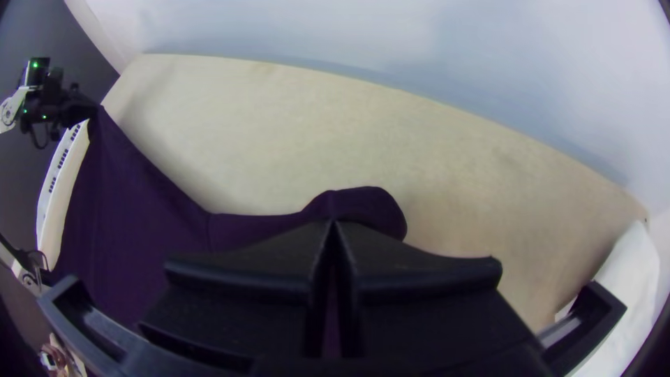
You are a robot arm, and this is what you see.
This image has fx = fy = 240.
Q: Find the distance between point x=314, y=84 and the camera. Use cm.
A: Roughly 26 centimetres.
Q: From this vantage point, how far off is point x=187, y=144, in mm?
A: The camera is 252 millimetres from point x=187, y=144.
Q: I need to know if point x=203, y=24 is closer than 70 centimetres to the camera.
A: Yes.
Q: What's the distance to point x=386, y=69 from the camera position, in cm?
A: 29 centimetres.
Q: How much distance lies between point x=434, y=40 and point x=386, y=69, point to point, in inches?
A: I'd say 3 inches.
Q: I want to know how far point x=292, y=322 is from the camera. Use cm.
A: Approximately 4 centimetres.
